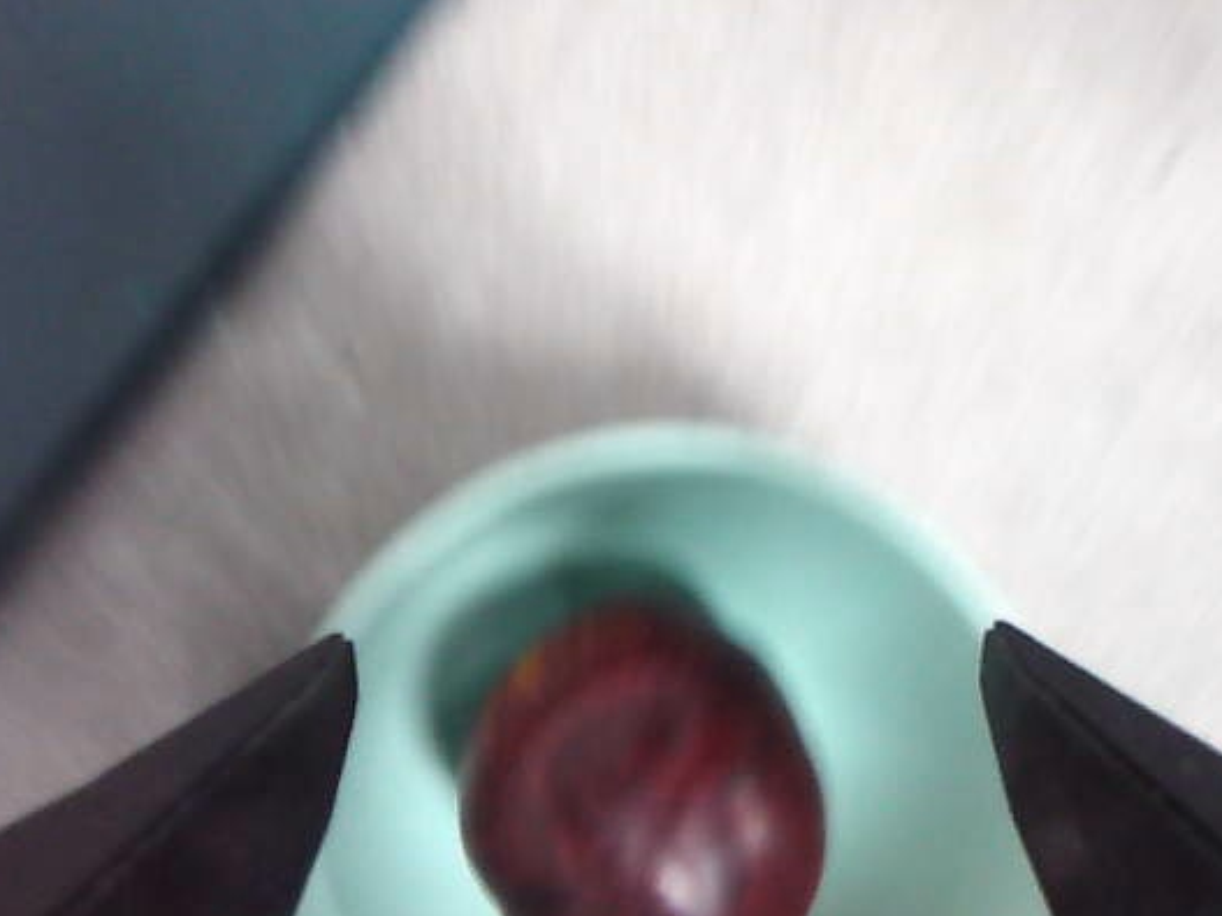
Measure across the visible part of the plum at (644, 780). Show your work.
Physical size ≈ 5.7 cm
Opposite edges: (462, 780), (817, 780)
Size in pixels = 817 - 462 = 355 px
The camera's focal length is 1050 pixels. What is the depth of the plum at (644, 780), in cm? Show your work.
Depth = focal length * physical size / size in pixels = 1050 * 5.7 / 355 = 16.9 cm
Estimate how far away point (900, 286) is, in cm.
22.8
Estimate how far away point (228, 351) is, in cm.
21.1
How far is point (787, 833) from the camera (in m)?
0.16
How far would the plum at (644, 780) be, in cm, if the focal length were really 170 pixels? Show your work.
Depth = focal length * physical size / size in pixels = 170 * 5.7 / 355 = 2.7 cm
